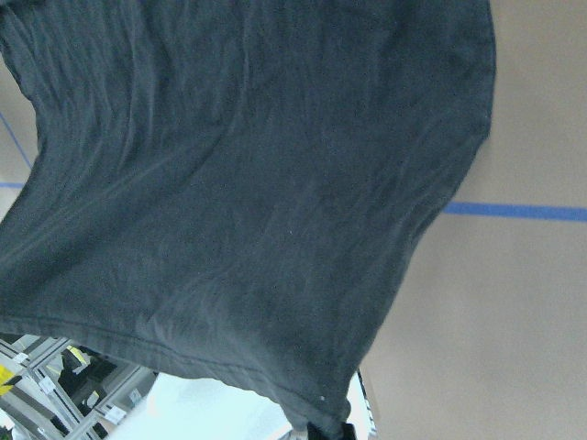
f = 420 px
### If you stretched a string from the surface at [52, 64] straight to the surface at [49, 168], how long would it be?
4.4 inches

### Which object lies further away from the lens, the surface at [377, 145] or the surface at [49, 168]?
the surface at [49, 168]

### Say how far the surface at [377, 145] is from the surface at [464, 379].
9.5 inches

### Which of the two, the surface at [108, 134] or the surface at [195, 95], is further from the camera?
the surface at [108, 134]

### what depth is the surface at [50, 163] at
18.4 inches

